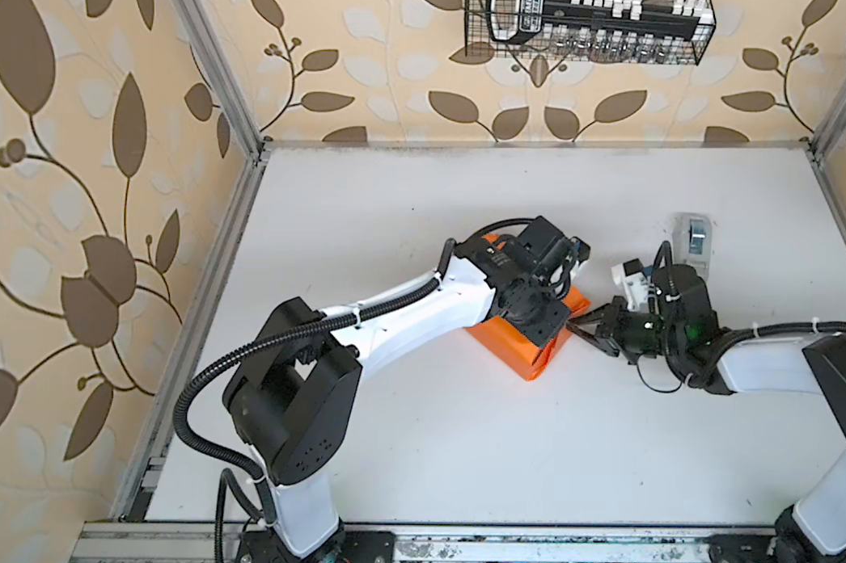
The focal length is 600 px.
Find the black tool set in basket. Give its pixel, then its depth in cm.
(518, 10), 86.1 cm
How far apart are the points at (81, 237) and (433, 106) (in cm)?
63.0
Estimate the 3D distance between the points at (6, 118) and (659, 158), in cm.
103.4
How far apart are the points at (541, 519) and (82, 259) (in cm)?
69.9
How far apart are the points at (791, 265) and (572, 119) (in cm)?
48.9
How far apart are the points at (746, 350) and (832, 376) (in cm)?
14.7
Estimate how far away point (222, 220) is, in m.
1.176
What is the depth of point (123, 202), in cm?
87.1
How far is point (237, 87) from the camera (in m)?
1.157
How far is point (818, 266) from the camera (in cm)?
104.6
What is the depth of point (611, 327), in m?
0.816
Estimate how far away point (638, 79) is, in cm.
113.4
